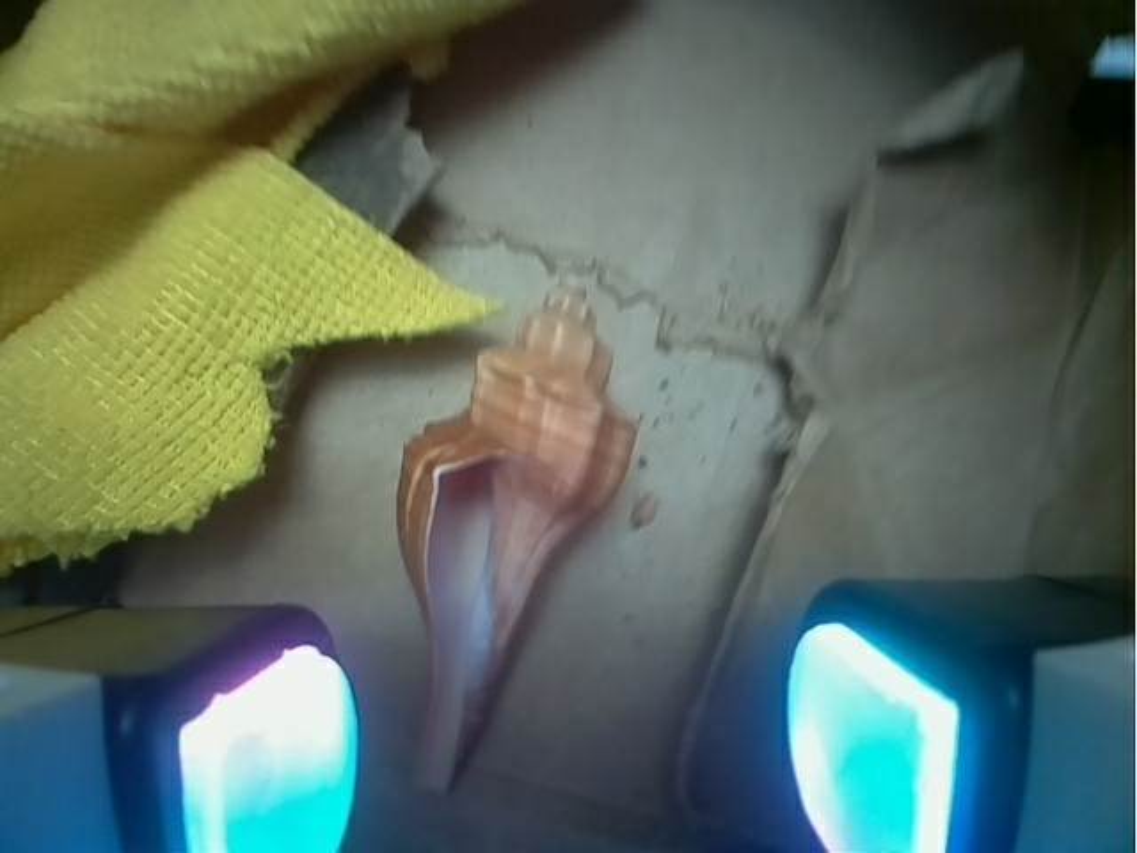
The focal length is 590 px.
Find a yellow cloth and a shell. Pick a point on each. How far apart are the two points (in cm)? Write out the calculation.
Yellow cloth: pixel (171, 256), depth: about 8.0 cm
Shell: pixel (500, 480), depth: about 7.8 cm
Gap in the image plane: about 5.6 cm
Depth gap = 8.0 - 7.8 = 0.2 cm
Straight-line distance = sqrt(gap in the image plane^2 + depth gap^2) = sqrt(5.6^2 + 0.2^2) = 5.6 cm
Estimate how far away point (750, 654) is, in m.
0.093
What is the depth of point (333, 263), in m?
0.084
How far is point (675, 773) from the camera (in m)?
0.092
